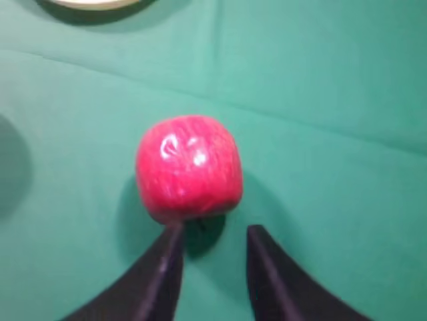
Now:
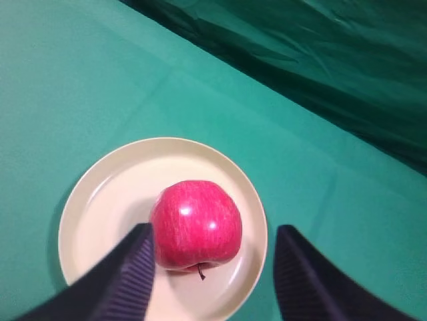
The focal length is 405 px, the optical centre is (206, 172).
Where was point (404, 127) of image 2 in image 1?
out of view
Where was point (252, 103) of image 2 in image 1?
out of view
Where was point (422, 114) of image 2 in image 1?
out of view
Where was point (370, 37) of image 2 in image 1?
out of view
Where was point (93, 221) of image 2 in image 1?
out of view
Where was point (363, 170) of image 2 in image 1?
out of view
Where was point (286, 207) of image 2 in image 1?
out of view
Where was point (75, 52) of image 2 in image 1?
out of view
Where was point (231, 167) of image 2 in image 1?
out of view
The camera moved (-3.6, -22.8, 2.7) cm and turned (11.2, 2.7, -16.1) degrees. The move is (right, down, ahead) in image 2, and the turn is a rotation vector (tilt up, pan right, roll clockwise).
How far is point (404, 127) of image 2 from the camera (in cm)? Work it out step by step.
Match in image 1: out of view, so can't triangulate
Depth ≈ 43.6 cm
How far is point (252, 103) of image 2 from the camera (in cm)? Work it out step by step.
Match in image 1: out of view, so can't triangulate
Depth ≈ 47.1 cm
